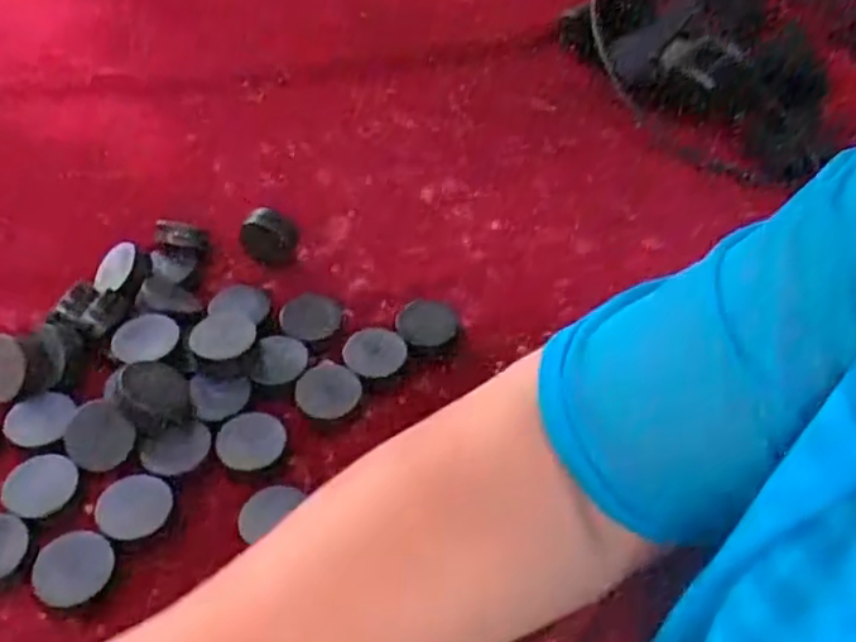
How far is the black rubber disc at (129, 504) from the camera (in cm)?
36.7
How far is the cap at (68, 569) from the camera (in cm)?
35.0
